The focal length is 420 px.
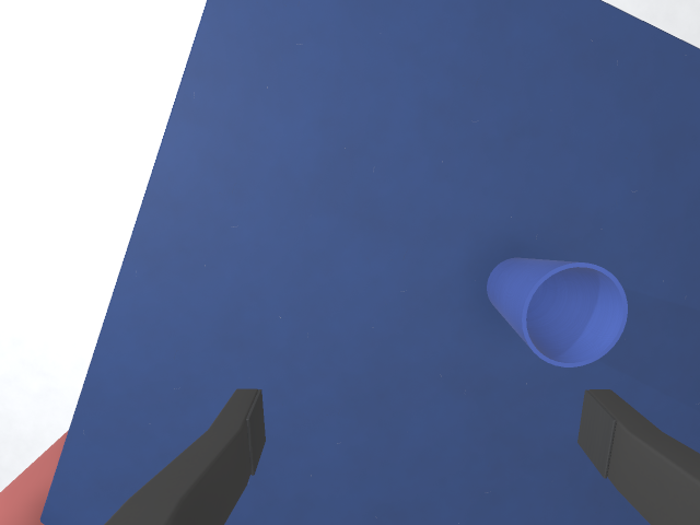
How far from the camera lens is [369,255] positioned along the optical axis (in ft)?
1.170

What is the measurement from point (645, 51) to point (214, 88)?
1.147 feet

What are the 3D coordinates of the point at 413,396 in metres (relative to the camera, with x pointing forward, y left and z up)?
(0.380, -0.058, -0.122)

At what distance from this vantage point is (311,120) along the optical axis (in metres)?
0.336

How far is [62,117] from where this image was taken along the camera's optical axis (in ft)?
3.016

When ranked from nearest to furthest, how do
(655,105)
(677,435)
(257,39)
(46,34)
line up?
(257,39) < (655,105) < (677,435) < (46,34)

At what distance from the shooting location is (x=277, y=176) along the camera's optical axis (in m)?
0.342

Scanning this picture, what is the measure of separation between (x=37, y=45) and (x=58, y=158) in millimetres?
235

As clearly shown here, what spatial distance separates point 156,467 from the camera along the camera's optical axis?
37.9 centimetres

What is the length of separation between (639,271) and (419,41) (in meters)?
0.277

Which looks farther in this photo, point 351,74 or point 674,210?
point 674,210

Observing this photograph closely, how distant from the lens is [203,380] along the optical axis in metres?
0.367

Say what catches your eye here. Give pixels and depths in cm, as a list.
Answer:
- cup (560,307): 33.8 cm

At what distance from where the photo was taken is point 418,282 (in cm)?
36.3

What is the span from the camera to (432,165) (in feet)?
1.138

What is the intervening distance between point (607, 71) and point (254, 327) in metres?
0.363

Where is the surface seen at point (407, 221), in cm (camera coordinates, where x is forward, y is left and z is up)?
(35.3, -4.9, 3.5)

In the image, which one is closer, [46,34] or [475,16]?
[475,16]
